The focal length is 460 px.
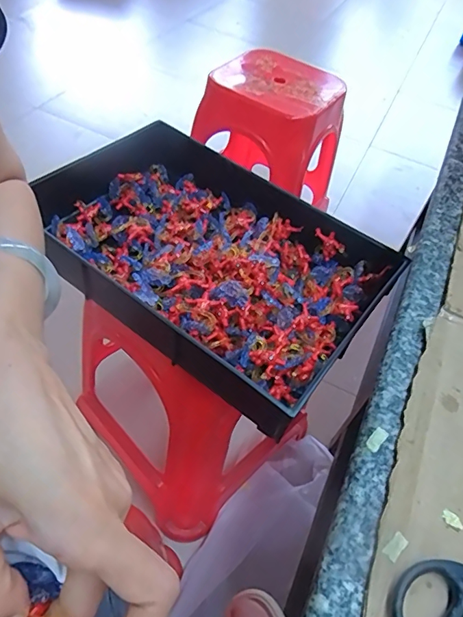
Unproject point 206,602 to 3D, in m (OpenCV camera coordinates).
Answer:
(-0.045, 0.525, 0.824)

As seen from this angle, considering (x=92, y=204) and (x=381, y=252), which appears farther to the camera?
(x=92, y=204)

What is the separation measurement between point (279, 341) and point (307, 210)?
0.808 ft

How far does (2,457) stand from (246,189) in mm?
655

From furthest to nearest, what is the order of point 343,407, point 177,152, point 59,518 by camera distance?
point 343,407 → point 177,152 → point 59,518

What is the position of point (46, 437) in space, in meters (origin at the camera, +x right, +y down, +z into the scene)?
(-0.071, 0.050, 0.178)

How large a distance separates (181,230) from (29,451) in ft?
1.816

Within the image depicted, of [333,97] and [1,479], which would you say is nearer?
[1,479]

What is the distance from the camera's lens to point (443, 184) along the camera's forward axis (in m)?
0.491

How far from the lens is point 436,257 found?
408 mm

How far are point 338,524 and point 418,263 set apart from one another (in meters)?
0.239

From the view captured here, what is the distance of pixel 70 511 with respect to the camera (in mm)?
164

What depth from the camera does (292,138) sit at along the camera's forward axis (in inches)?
42.84

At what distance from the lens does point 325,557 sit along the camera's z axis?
244 millimetres

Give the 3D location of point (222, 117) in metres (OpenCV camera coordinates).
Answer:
(-0.024, -0.487, 1.179)

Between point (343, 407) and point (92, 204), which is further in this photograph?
point (343, 407)

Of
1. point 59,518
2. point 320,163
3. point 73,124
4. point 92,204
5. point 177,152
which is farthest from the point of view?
point 73,124

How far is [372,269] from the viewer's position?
26.38 inches

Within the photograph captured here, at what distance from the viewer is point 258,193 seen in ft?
2.456

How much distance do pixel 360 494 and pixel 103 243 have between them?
0.532 meters

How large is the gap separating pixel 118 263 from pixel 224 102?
687mm

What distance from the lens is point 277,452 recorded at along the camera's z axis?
1046 millimetres

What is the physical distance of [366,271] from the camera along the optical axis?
675mm
